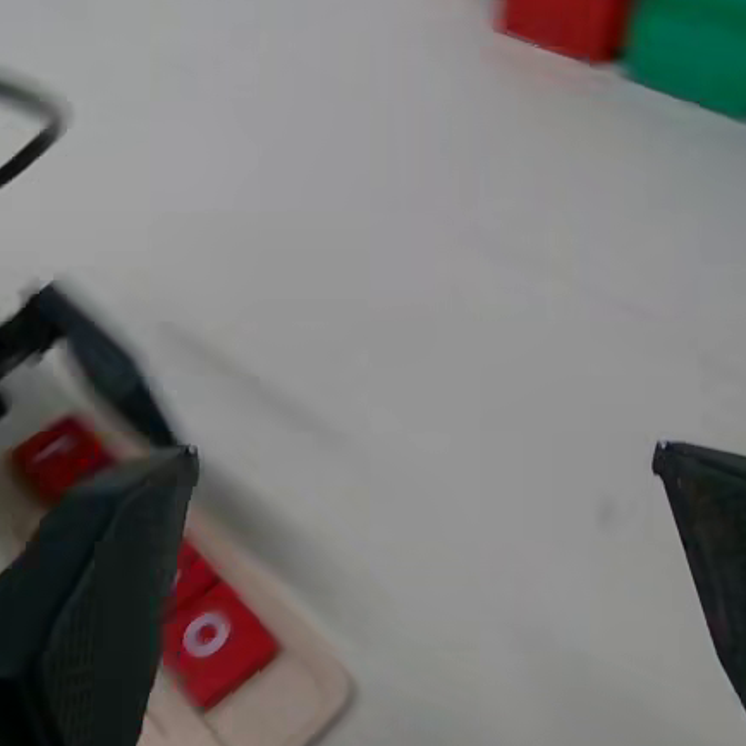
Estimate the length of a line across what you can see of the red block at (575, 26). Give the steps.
Physical span: about 10.6 cm
Edge pixels: (502, 26), (624, 26)
Span in the image = 624 - 502 = 122 px
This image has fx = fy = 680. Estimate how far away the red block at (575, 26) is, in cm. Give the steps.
Depth = focal length * physical span / span in the image = 680 * 10.6 / 122 = 59.1 cm
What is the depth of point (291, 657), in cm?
23.2
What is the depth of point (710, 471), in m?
0.089
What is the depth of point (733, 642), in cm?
8.4
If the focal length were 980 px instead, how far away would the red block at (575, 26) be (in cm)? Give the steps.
Depth = focal length * physical span / span in the image = 980 * 10.6 / 122 = 85.1 cm
